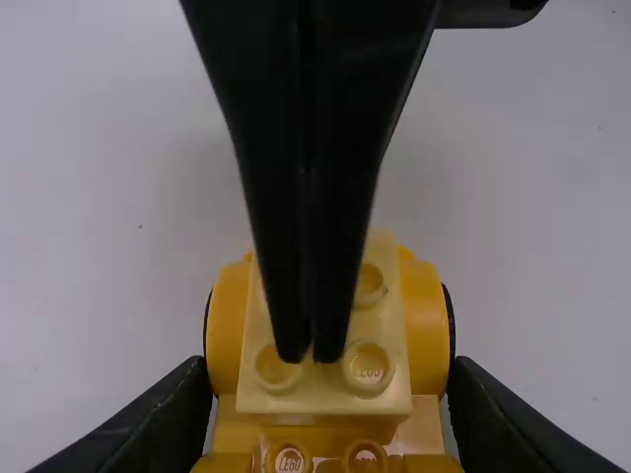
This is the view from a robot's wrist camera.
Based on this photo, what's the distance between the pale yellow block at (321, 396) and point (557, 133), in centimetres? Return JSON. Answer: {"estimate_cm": 15.8}
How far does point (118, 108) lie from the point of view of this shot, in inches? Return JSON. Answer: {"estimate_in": 7.3}
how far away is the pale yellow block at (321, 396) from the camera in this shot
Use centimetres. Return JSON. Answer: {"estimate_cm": 7.2}
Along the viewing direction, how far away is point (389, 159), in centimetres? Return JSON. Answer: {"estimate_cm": 16.0}
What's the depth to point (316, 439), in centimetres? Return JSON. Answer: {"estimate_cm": 8.0}
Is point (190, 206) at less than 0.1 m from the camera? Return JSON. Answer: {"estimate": false}
